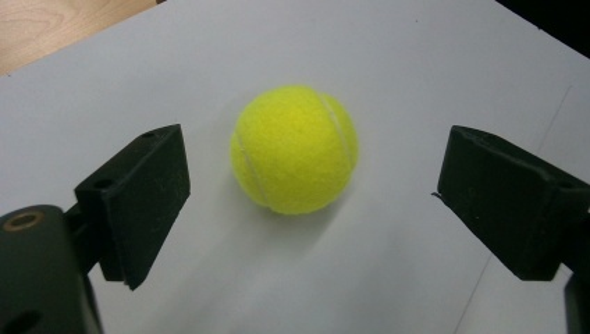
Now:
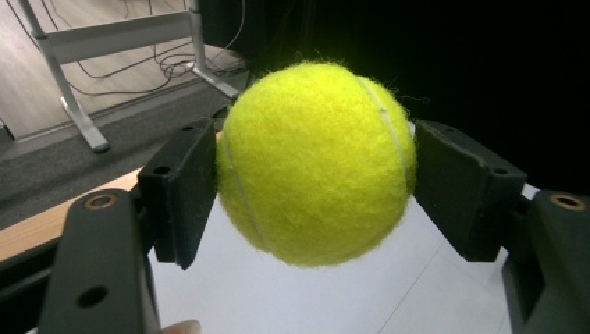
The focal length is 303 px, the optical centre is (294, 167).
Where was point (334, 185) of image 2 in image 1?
moved
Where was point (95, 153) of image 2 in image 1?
out of view
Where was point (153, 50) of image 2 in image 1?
out of view
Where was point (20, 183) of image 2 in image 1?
out of view
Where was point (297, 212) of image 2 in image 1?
moved
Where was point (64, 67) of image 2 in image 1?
out of view
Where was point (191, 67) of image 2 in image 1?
out of view
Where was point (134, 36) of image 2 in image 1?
out of view
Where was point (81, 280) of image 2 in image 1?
on the gripper
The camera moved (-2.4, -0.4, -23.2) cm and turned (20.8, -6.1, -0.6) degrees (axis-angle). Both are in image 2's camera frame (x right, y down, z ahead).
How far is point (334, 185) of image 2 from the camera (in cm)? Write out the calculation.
Match in image 1: it moved, so can't triangulate
Depth ≈ 7.0 cm
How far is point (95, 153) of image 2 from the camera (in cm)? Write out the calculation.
Match in image 1: out of view, so can't triangulate
Depth ≈ 139.8 cm
